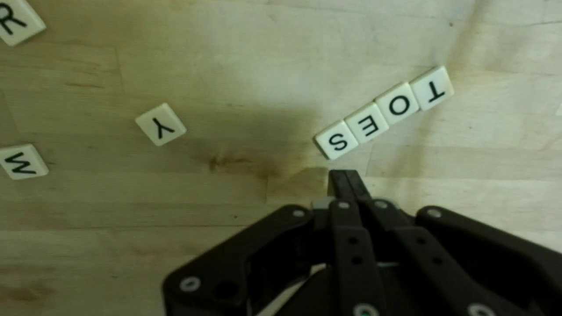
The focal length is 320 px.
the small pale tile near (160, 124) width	2 centimeters
